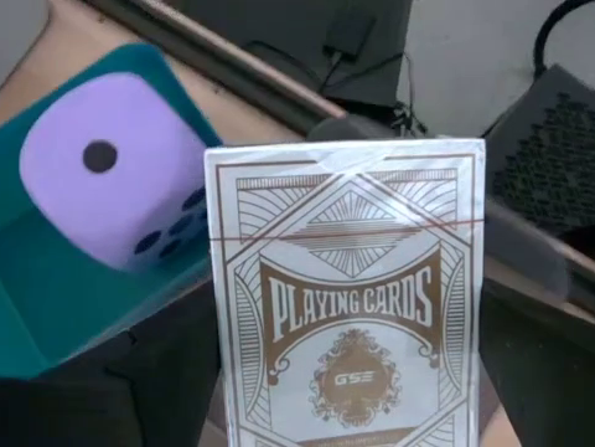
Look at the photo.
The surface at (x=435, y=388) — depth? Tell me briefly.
In this image, the depth of the surface at (x=435, y=388) is roughly 0.099 meters.
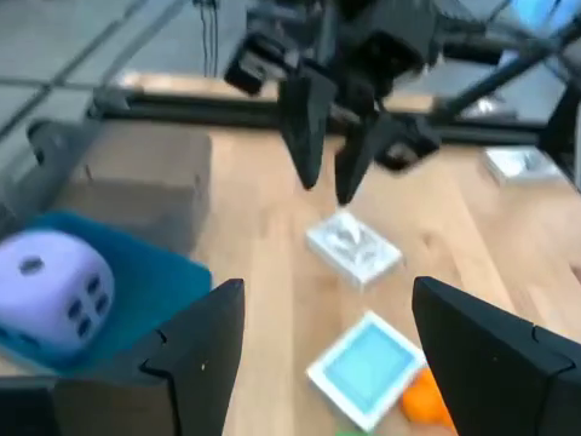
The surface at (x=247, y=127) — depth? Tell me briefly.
In this image, the depth of the surface at (x=247, y=127) is roughly 0.620 meters.
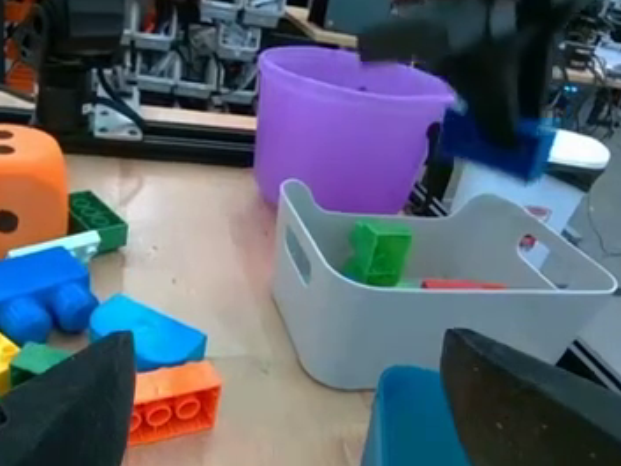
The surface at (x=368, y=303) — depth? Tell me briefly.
In this image, the depth of the surface at (x=368, y=303) is roughly 0.308 meters.
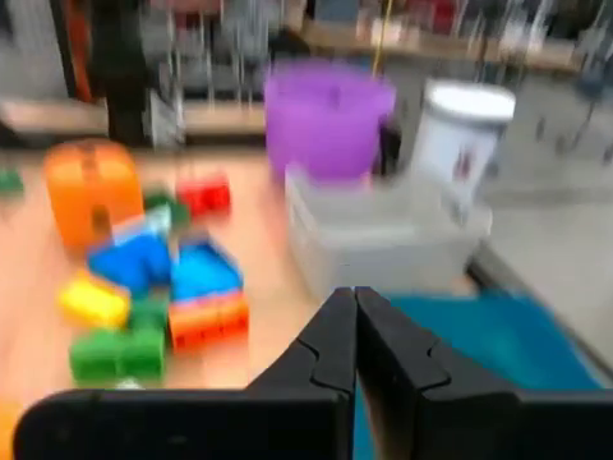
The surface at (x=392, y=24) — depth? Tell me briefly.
In this image, the depth of the surface at (x=392, y=24) is roughly 2.424 meters.
